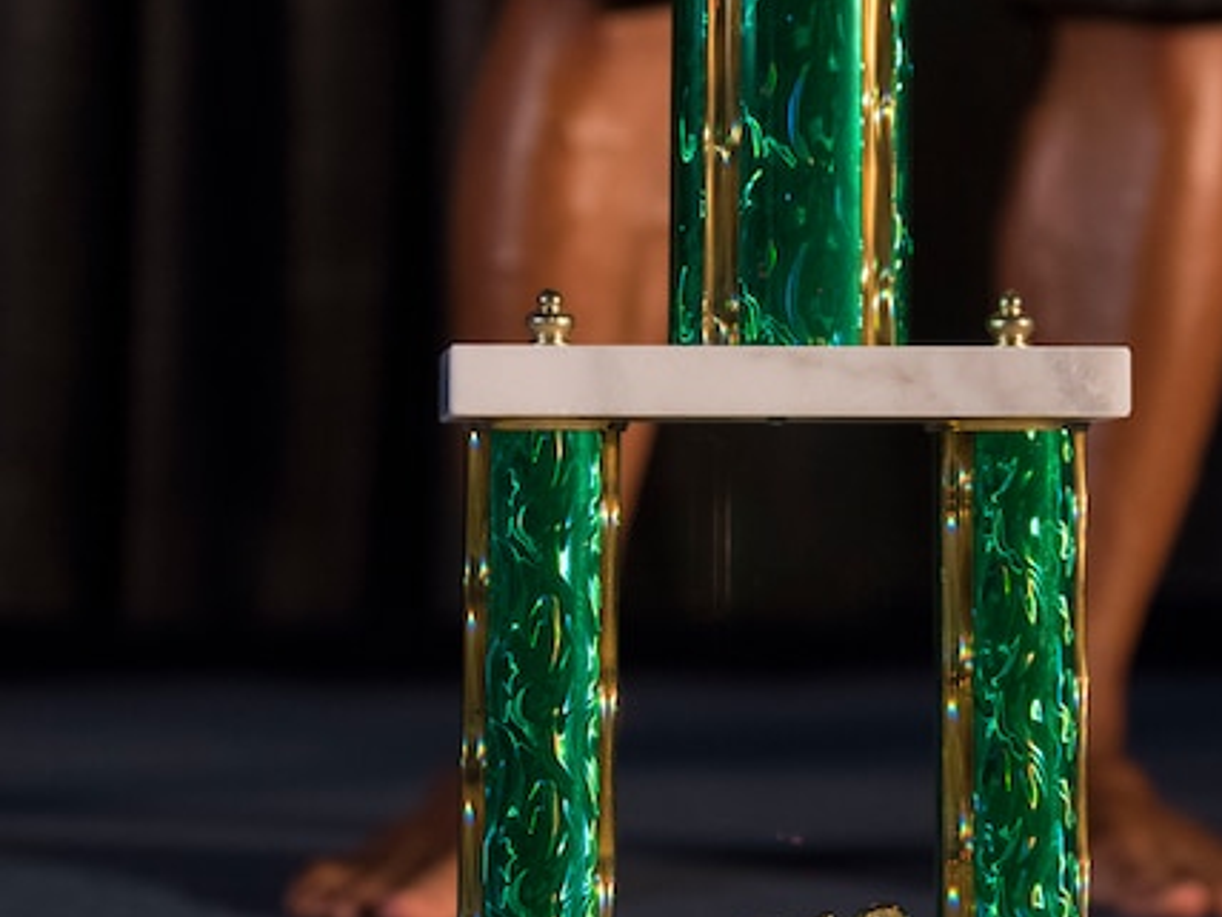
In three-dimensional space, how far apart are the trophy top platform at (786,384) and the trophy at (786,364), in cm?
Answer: Around 0.6 centimetres.
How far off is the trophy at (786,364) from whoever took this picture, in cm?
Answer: The camera is 156.8 centimetres from the trophy at (786,364).
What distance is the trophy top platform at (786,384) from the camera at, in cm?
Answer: The depth is 156.7 centimetres.
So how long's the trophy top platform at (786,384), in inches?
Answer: Roughly 8.5 inches.
